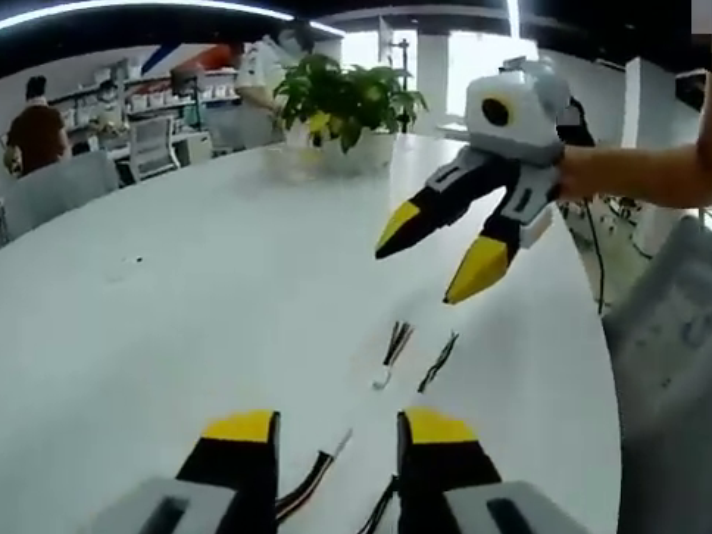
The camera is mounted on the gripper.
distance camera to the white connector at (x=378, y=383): 8.7 in
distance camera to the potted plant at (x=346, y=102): 25.4 in
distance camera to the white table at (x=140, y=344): 9.3 in
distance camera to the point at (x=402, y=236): 8.9 in
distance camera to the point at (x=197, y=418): 7.1 in
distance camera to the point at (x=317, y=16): 160.9 in
